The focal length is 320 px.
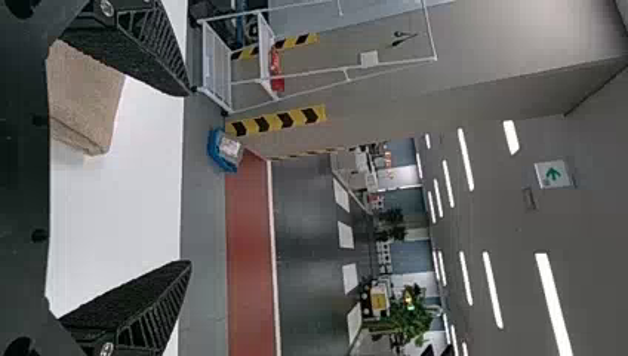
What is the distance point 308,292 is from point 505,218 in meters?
2.99

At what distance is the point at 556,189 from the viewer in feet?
10.04

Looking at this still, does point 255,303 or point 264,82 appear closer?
point 264,82

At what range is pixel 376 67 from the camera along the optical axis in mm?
2286

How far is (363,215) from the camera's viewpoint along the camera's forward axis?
39.816 feet

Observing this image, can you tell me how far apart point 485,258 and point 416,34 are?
5046 millimetres

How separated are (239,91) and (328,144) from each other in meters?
0.90

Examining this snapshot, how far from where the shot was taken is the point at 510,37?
6.884 ft

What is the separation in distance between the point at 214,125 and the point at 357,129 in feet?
3.70

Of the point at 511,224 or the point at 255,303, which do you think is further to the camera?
the point at 511,224

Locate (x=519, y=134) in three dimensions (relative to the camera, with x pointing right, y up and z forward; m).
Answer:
(2.326, 0.492, 3.709)

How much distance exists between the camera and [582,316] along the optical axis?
9.555 feet

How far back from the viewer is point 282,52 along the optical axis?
99.57 inches

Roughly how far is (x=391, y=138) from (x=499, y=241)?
3.30 m

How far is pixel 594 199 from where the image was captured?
2.50 meters

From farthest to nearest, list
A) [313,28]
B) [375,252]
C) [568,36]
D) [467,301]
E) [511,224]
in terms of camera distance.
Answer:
[375,252] → [467,301] → [511,224] → [313,28] → [568,36]

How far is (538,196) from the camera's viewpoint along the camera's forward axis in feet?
11.36

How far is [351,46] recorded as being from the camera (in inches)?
94.00

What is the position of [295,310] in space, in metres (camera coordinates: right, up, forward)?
(-0.256, -1.468, 3.514)

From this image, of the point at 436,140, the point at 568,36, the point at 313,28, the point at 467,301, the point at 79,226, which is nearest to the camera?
the point at 79,226

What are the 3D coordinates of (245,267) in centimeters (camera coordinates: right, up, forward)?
(-57.9, -71.6, 252.5)

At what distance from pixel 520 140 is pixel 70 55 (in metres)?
4.25
